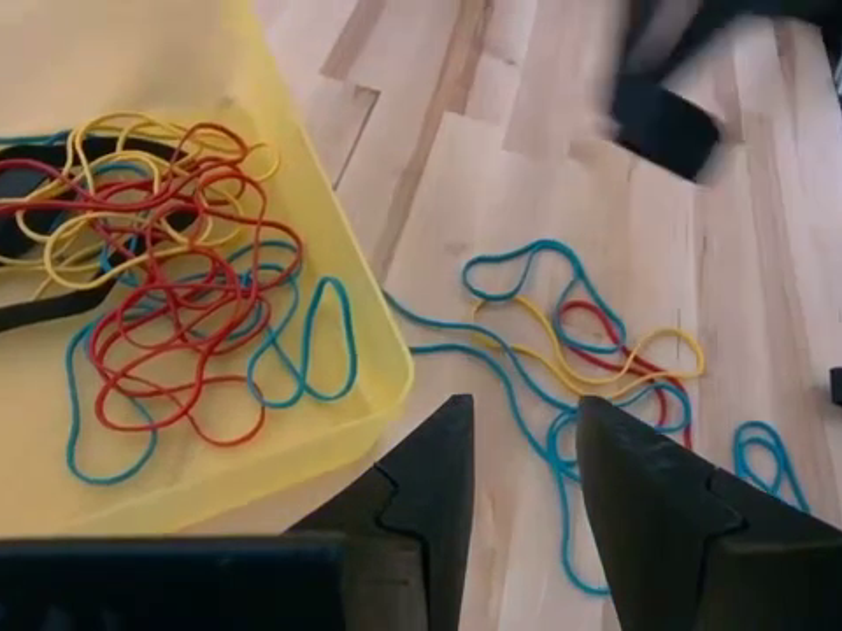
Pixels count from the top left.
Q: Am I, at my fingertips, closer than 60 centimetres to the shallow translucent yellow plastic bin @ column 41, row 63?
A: yes
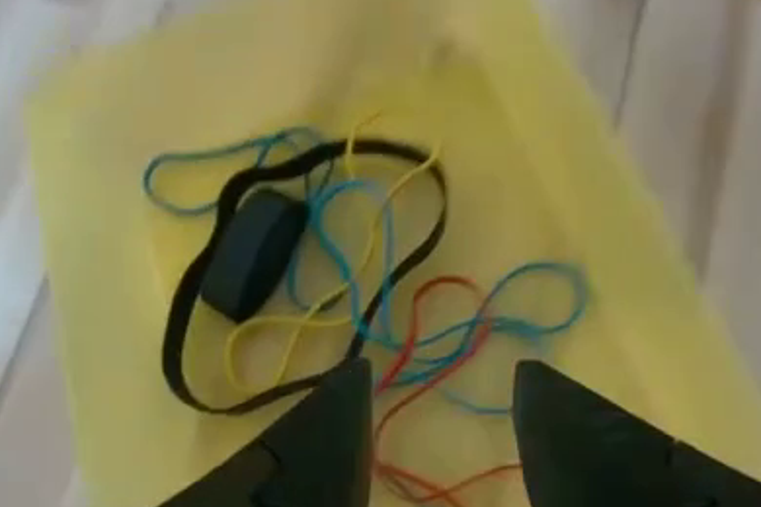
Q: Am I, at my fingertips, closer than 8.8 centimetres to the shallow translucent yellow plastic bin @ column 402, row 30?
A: no
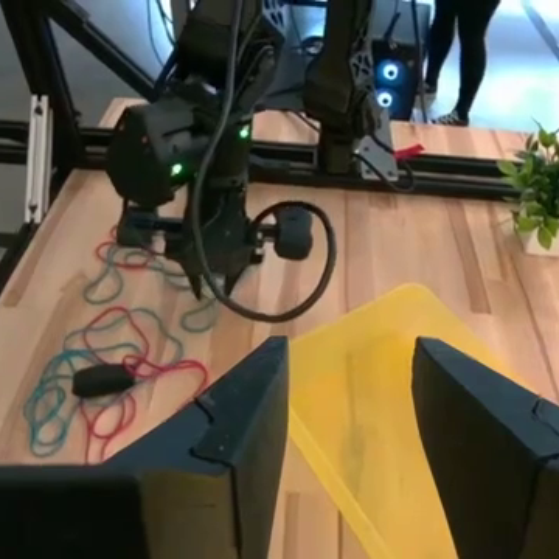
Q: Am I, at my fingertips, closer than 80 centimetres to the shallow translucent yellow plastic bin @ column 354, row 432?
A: yes
